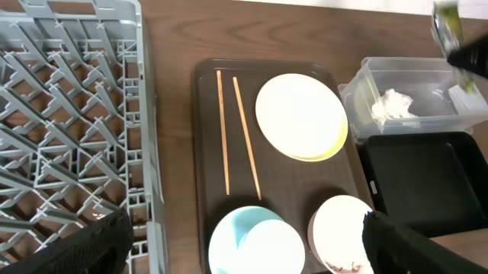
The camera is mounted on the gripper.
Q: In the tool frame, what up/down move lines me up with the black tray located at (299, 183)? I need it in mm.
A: down 190 mm
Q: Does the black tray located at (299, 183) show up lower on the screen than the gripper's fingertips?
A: no
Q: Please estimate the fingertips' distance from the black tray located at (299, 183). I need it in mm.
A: 351 mm
